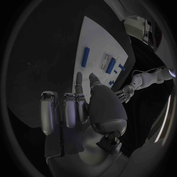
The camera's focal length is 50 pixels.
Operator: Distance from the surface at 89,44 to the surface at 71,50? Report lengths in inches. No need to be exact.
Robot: 2
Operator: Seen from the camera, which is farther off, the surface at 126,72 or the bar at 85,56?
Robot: surface at 126,72
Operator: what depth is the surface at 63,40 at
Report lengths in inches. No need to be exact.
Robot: 4
